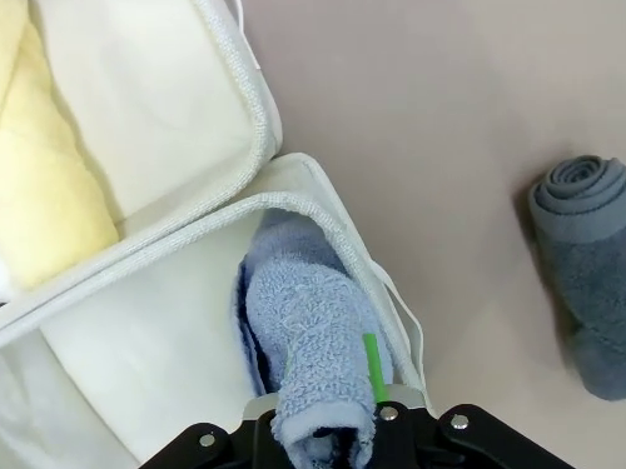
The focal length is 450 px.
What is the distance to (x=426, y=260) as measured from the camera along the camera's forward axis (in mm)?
332

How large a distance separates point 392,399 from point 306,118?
22.9 cm

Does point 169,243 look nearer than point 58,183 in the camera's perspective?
Yes

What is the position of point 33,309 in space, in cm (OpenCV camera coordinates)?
(-13.7, 3.7, 19.1)

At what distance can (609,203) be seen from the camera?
24.3 centimetres

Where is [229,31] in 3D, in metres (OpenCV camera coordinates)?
(-0.035, -0.087, 0.178)

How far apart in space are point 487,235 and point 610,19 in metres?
0.22

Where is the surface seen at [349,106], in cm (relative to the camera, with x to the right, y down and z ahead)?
(2.6, -8.8, 30.4)

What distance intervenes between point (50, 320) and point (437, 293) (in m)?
0.32

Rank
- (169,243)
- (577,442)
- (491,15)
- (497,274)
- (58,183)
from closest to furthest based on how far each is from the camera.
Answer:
1. (169,243)
2. (58,183)
3. (491,15)
4. (497,274)
5. (577,442)

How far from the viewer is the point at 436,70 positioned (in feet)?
0.98

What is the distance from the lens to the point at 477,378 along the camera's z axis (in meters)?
0.36

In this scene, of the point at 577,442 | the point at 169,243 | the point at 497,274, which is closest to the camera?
the point at 169,243

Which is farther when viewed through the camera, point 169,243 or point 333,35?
point 333,35

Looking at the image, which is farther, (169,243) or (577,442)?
(577,442)

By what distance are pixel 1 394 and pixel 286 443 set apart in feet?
0.95

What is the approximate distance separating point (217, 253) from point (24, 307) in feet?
0.49

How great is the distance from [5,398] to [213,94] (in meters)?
0.27

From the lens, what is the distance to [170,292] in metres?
0.33

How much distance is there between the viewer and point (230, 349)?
1.111 ft

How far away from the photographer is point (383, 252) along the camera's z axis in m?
0.33

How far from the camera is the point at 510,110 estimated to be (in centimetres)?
30.6

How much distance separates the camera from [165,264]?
32.5 cm
